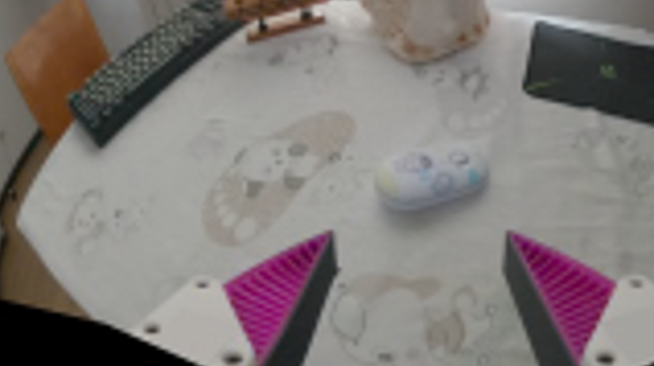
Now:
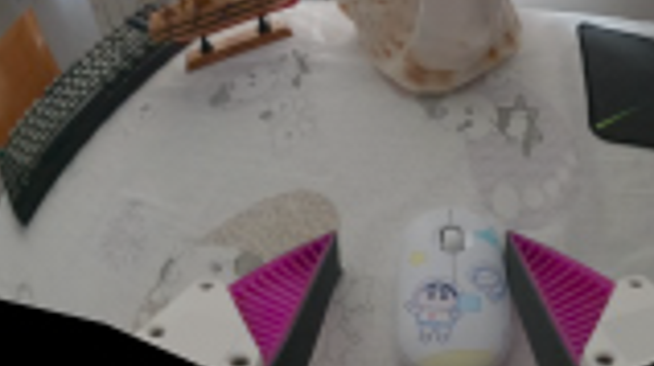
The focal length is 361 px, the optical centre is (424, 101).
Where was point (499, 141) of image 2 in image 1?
[458, 91]
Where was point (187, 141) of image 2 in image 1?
[253, 85]
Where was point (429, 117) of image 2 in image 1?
[416, 75]
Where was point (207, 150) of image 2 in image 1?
[269, 90]
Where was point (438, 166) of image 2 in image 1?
[417, 102]
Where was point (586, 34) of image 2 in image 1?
[539, 29]
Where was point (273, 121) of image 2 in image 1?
[314, 74]
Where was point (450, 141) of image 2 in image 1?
[427, 89]
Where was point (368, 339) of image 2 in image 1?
[366, 186]
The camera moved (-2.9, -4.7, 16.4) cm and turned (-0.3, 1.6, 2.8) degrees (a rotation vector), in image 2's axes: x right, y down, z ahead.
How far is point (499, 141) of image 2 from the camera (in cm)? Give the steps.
Same point in image 1: (458, 91)
Lens distortion: small
With the camera's turn undone = (458, 91) rotated by (0.3, -1.6, -2.8) degrees = (447, 88)
Disparity in y = 88 - 141 = -53 px
Pixels from centre = 88 - 101 = -13 px
Depth = (focal length × move down - pixels from centre × move ahead) / disparity = (361 × (-4.7) - (-13) × 16.4) / (-53) = (-1696.7 - (-213.2)) / (-53) = -1483.5 / (-53) = 28.0 cm
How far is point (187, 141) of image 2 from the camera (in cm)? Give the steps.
Same point in image 1: (253, 85)
Lens distortion: too large to triangulate
Depth ≈ 26.0 cm
